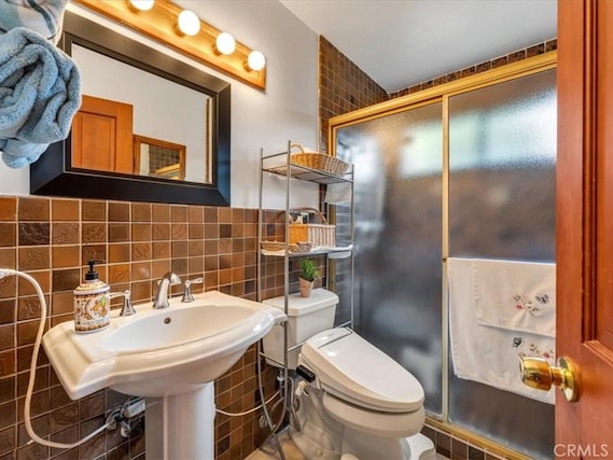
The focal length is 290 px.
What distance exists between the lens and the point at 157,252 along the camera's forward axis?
3.53 ft

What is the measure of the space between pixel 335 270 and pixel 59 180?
1438 millimetres

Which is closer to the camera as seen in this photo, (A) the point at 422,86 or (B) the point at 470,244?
(B) the point at 470,244

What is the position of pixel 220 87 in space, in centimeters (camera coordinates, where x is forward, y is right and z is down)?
(127, -37, -62)

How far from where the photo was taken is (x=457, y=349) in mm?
1461

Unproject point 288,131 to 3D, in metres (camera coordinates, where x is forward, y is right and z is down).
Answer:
(1.64, -0.10, -0.55)

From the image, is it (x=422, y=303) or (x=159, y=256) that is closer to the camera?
(x=159, y=256)

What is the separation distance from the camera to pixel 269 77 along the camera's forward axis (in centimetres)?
152

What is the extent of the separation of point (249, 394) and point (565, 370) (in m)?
1.28

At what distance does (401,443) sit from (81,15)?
1.99 meters

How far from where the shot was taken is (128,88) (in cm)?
104

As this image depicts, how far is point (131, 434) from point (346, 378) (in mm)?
793

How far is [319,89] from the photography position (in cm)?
185

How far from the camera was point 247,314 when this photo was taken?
1.01 metres

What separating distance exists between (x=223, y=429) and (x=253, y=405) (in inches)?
6.6

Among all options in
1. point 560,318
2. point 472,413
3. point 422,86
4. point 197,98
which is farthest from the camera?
point 422,86

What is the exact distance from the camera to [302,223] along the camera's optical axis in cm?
147

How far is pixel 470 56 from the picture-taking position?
6.53 feet

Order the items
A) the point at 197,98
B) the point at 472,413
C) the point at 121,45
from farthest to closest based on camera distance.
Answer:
the point at 472,413 > the point at 197,98 > the point at 121,45

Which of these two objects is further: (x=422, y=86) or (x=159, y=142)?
(x=422, y=86)

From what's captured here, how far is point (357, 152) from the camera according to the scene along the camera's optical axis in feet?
6.20

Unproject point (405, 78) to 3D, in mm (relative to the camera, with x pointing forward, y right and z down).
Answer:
(2278, 764, -1173)

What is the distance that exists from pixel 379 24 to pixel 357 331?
72.5 inches
